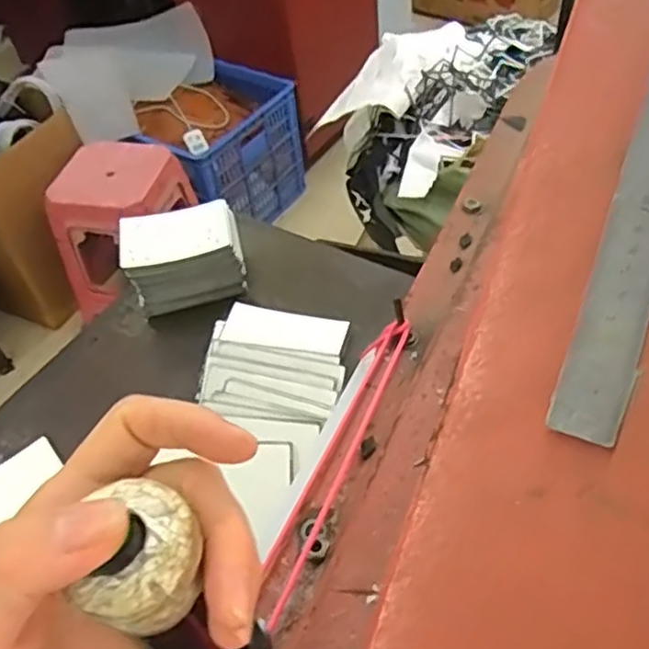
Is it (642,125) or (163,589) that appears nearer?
(163,589)

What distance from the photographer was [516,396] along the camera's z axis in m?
0.268

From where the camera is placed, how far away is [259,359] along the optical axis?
0.548 metres

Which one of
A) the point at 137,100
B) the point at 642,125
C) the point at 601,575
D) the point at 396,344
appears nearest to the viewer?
the point at 601,575

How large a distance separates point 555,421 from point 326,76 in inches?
84.84

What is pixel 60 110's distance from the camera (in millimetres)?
1821

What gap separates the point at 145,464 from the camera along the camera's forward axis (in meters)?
0.217

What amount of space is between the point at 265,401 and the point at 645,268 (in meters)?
0.322

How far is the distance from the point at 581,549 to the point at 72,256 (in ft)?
5.589

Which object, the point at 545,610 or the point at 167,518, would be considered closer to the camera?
the point at 167,518

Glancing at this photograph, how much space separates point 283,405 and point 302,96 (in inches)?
73.10

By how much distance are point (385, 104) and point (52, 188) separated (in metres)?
0.934

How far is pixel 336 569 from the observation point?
0.342 metres

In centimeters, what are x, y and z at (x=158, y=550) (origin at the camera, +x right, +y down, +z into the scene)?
(-4.6, 6.3, 18.6)

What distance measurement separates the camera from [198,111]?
215.1 centimetres

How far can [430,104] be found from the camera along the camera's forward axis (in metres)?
1.210

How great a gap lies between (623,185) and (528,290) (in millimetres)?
58

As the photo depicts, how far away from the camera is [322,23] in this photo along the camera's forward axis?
7.198ft

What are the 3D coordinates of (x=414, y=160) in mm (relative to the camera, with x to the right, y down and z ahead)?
(155, -283, 1166)

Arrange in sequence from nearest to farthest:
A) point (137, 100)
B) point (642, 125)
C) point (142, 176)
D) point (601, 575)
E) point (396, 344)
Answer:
point (601, 575)
point (642, 125)
point (396, 344)
point (142, 176)
point (137, 100)

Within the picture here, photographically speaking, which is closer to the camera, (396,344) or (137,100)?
(396,344)

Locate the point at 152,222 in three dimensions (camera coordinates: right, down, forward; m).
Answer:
(-0.167, -0.099, 0.663)

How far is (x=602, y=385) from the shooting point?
0.253 metres
